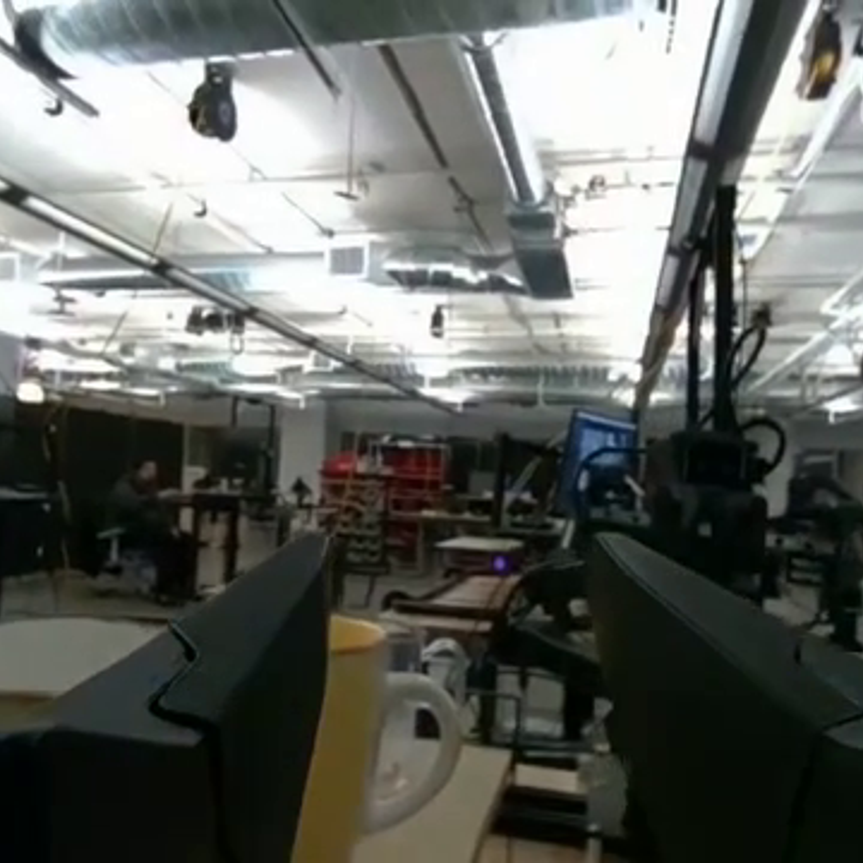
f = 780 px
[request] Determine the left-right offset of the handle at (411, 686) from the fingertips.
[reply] 0.3 in left
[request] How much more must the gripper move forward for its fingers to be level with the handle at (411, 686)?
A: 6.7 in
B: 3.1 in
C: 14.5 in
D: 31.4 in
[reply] A
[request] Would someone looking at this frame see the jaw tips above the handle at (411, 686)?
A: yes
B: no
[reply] A
